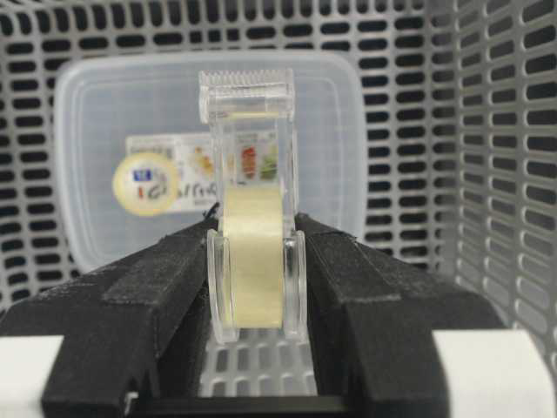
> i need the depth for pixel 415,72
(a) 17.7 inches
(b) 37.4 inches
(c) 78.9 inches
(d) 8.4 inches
a
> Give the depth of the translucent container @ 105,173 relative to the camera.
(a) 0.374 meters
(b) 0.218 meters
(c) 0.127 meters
a
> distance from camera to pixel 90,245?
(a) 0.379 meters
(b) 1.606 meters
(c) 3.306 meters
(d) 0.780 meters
a
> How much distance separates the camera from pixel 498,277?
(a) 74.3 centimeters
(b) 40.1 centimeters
b
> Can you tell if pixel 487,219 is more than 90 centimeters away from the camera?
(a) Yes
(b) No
b
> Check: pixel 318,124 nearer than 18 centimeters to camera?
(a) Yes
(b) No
b
